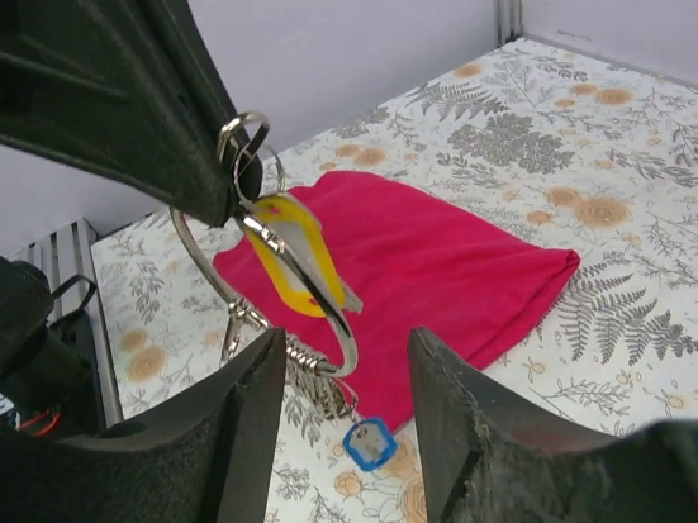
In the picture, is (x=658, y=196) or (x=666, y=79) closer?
(x=658, y=196)

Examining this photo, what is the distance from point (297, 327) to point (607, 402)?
24.2 centimetres

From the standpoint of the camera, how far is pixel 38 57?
12.2cm

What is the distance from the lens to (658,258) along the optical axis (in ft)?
1.347

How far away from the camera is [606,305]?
0.389 metres

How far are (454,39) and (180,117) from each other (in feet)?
2.570

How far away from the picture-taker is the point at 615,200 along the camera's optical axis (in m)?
0.471

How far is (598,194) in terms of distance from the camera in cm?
48.4

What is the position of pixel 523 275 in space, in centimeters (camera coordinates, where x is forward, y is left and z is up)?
(39.9, -14.1, -1.1)

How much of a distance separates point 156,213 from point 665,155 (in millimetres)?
597

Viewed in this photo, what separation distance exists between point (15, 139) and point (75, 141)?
1.5 centimetres

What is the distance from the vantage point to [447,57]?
81.5 cm

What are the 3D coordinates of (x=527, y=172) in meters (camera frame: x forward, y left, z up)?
(0.532, -0.191, 0.095)

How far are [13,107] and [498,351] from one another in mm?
336

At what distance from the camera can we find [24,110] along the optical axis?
0.136 metres

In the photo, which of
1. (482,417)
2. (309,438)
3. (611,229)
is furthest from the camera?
(611,229)

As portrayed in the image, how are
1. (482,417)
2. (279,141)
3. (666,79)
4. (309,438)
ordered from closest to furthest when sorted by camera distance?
(482,417), (309,438), (666,79), (279,141)

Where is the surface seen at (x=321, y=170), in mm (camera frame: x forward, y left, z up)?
(631, 35, 115)

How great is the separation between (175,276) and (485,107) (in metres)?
0.442

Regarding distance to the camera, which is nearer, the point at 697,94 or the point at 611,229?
the point at 611,229

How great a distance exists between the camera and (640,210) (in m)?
0.454

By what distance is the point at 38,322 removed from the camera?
1.286 feet
